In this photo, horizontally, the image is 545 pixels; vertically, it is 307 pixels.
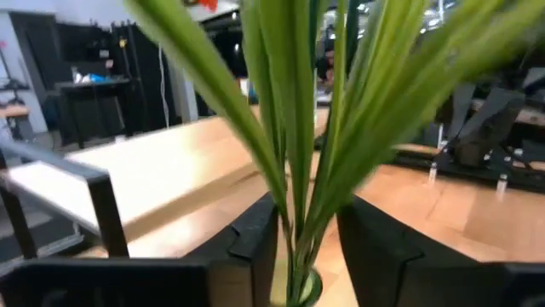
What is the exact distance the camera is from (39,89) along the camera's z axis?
279.1cm

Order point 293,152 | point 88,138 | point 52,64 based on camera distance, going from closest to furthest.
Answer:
1. point 293,152
2. point 52,64
3. point 88,138

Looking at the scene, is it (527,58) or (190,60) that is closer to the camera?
(190,60)

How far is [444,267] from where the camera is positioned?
46mm

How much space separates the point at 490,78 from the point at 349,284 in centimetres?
27.8

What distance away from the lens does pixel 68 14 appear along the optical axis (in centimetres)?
341.2

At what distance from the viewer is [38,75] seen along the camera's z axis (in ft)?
8.974

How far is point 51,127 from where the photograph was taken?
9.783ft

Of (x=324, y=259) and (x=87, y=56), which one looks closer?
(x=324, y=259)

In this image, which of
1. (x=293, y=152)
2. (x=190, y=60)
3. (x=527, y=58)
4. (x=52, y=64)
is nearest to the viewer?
(x=190, y=60)

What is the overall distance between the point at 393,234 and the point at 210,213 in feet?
1.344

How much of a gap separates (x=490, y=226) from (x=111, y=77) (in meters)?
3.432

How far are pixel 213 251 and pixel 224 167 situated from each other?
6.71 inches

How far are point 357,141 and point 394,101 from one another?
16 mm

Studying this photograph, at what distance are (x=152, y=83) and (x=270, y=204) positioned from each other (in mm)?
4236

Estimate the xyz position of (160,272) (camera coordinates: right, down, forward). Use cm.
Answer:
(-1.5, 1.5, 3.5)

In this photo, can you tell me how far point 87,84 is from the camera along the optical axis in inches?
109.03

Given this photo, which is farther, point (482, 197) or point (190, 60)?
point (482, 197)

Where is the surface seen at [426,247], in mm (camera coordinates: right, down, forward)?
(34, 21, 62)

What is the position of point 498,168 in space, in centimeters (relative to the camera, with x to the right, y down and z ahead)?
(41.0, 2.2, 49.9)

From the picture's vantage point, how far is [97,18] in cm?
361.7

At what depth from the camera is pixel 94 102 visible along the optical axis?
9.946 feet

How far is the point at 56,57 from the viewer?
8.736 ft
